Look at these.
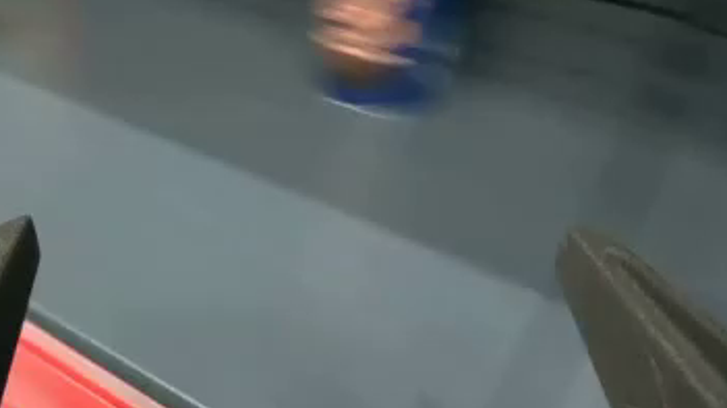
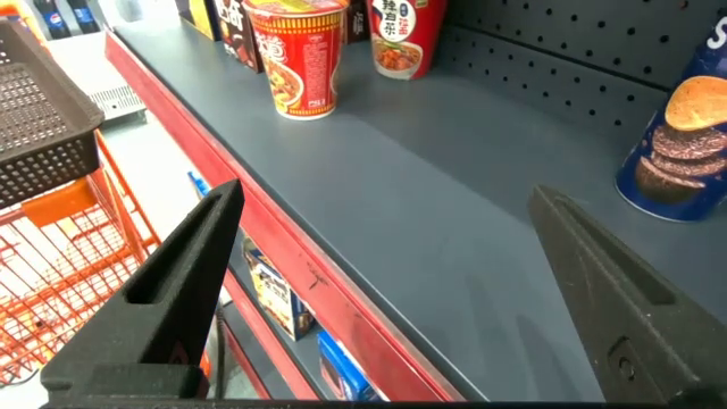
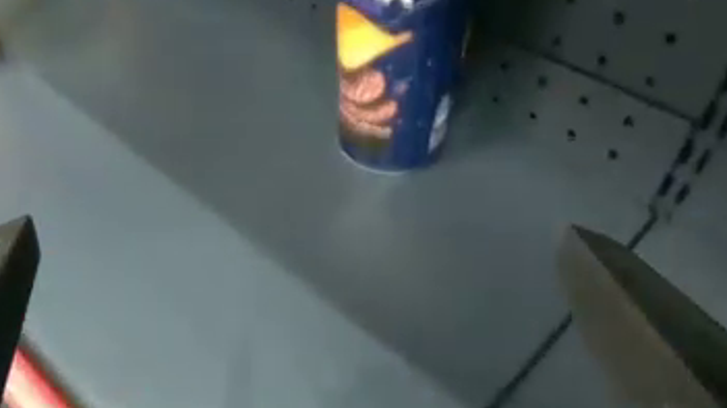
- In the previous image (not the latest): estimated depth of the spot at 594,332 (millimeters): 90
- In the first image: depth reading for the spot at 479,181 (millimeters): 294
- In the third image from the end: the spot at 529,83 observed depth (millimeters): 350
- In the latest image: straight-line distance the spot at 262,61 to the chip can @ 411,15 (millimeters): 175
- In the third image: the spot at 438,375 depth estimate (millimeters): 338
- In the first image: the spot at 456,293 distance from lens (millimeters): 246
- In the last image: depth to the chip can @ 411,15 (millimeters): 329
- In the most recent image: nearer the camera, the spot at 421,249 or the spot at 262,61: spot at 421,249
